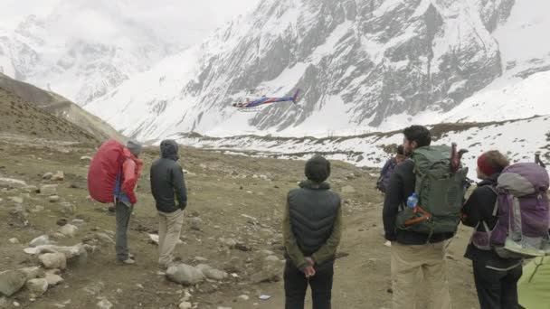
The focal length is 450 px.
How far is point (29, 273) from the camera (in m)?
6.688
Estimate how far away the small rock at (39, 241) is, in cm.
785.5
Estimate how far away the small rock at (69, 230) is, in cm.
885.2
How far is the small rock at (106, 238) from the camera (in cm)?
890.6
